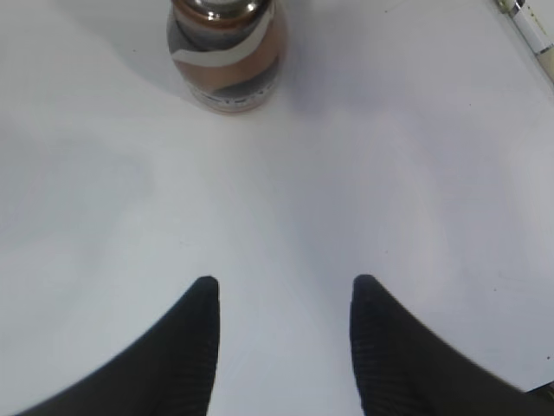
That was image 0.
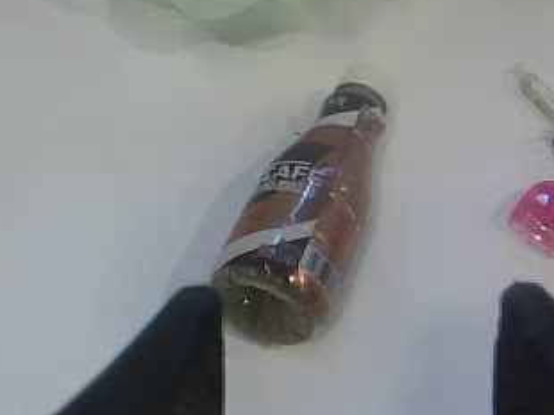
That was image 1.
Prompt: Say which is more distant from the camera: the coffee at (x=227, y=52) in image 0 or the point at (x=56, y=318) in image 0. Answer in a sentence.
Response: Checking the coffee at (x=227, y=52) in image 0 against the point at (x=56, y=318) in image 0, the farther from the camera turns out to be the point at (x=56, y=318) in image 0.

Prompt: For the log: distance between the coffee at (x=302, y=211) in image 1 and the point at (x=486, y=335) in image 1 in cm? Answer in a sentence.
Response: distance from the coffee at (x=302, y=211) in image 1 to the point at (x=486, y=335) in image 1 is roughly 11.9 cm

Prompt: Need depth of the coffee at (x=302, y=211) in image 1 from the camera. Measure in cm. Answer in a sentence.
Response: The camera is separated from the coffee at (x=302, y=211) in image 1 by 40.9 cm.

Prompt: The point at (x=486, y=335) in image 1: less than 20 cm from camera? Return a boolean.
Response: False

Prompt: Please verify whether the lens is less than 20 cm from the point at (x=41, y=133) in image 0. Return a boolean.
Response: False

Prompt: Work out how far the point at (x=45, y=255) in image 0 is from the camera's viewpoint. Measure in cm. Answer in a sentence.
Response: The camera is separated from the point at (x=45, y=255) in image 0 by 27.9 cm.

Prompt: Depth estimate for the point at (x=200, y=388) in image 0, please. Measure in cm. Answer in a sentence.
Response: Looking through the camera, the point at (x=200, y=388) in image 0 is about 9.8 cm away.

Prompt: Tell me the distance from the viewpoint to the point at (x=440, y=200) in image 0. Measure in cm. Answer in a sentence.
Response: From the lens, the point at (x=440, y=200) in image 0 is about 29.5 cm away.

